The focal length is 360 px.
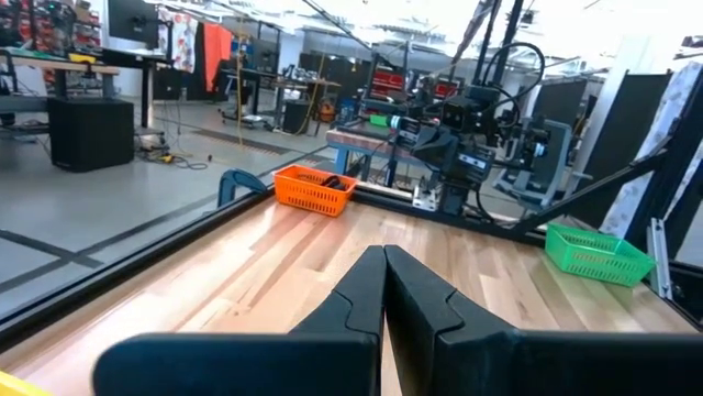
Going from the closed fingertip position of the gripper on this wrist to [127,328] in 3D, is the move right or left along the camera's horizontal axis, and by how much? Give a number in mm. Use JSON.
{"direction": "left", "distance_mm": 216}

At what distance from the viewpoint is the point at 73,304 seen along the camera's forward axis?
1.077ft

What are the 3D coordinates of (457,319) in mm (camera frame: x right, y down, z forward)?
(18, 21, 62)

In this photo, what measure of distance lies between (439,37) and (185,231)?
4.462m

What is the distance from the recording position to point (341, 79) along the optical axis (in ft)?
16.825

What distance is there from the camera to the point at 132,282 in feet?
1.264

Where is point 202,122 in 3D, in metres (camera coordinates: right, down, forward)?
(-2.354, -1.220, 5.524)

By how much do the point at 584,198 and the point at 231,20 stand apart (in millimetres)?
5373

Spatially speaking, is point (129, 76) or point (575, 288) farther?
point (129, 76)

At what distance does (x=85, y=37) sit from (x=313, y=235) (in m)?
4.025

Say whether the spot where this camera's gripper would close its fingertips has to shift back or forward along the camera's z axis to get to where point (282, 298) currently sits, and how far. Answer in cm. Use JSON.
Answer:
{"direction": "forward", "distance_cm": 30.0}

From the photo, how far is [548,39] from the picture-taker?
4.203 meters

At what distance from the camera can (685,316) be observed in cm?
55.5

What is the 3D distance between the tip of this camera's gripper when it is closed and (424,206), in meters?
0.690

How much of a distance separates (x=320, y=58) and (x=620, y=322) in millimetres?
5149

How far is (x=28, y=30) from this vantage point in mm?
2869

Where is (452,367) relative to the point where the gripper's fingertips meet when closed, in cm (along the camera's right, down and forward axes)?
(0.5, 0.6, -5.6)

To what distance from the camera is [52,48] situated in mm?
3018

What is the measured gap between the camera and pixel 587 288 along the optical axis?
0.583 meters

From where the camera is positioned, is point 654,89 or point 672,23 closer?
point 654,89

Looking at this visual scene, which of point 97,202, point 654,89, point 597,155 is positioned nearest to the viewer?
point 97,202

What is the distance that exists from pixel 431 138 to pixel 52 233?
7.689ft

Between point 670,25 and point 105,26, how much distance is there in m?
5.822

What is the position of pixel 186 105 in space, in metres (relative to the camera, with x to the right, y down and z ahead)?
(-2.744, -1.570, 5.798)

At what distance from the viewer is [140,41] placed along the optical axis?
356.9 cm

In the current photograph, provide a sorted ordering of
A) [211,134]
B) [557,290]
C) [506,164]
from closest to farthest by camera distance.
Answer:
1. [557,290]
2. [506,164]
3. [211,134]

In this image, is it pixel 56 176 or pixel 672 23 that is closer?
pixel 56 176
